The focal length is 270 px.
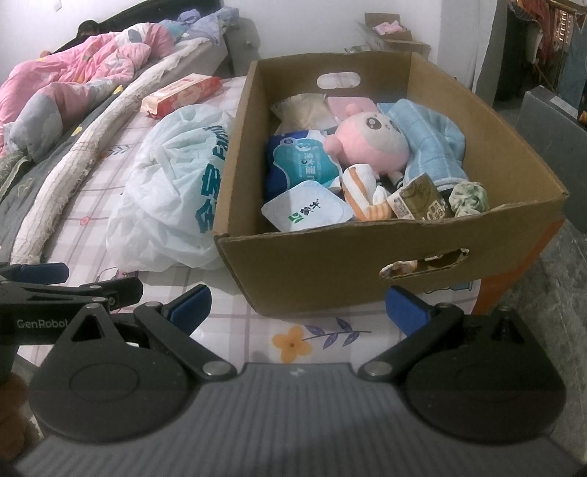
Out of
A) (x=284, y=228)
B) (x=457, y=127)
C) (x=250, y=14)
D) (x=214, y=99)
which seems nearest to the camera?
(x=284, y=228)

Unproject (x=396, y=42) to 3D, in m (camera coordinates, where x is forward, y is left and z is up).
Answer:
(1.302, -0.582, 1.099)

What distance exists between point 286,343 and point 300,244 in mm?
114

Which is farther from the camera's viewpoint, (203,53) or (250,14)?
(250,14)

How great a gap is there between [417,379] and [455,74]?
181.7 cm

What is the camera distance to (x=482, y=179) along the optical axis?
0.901 feet

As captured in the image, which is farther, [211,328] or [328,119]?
[328,119]

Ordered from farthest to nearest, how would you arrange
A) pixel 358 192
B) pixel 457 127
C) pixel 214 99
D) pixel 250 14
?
pixel 250 14
pixel 214 99
pixel 457 127
pixel 358 192

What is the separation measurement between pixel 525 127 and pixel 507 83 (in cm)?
89.9

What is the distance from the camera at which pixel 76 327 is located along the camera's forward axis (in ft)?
0.20

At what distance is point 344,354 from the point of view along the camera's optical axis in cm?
21.6

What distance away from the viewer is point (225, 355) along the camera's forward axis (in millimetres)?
223

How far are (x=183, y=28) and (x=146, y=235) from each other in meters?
1.73

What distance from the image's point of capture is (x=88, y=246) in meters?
0.32

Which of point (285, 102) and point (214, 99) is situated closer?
point (285, 102)

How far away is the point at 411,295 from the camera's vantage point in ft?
0.38

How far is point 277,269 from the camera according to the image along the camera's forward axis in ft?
0.59

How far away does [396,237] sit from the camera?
0.16 meters

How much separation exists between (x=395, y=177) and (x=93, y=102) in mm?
916

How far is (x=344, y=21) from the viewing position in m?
1.55

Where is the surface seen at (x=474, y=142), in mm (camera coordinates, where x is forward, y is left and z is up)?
(279, -217, 103)

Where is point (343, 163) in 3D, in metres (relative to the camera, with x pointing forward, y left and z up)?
(0.302, -0.050, 0.071)

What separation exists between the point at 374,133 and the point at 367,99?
0.19 meters
